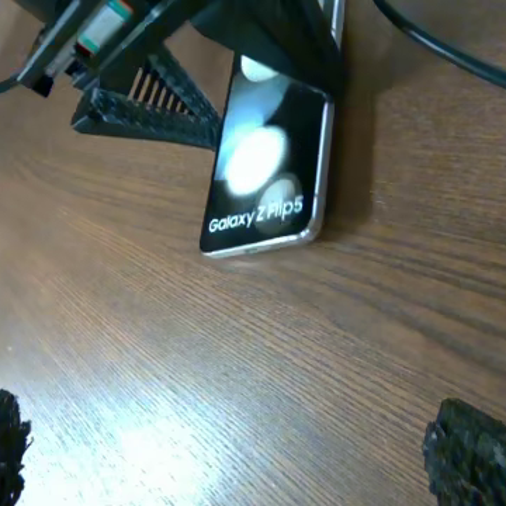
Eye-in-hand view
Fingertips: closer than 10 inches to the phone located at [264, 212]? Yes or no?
Yes.
